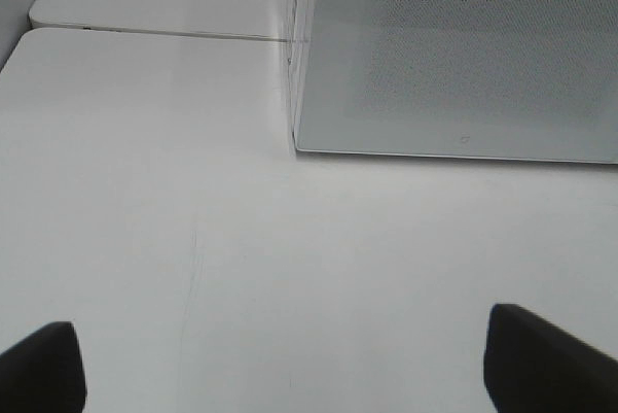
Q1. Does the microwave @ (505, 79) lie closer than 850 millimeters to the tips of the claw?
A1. Yep.

